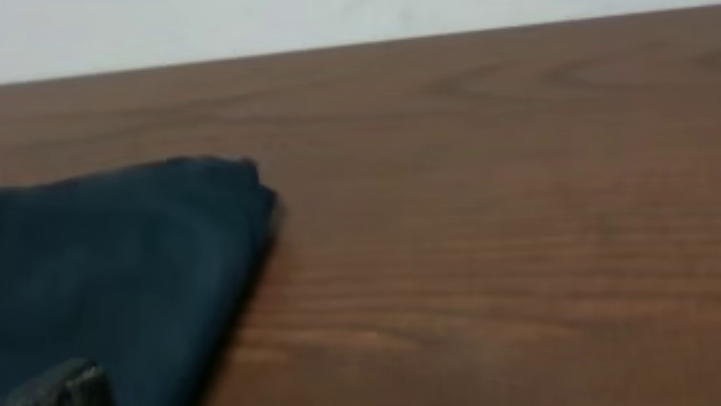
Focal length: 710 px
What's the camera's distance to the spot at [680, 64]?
48.7 centimetres
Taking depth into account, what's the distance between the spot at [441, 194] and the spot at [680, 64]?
21.8 centimetres
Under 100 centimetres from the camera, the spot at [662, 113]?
yep
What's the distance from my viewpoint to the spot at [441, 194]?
41.8 centimetres
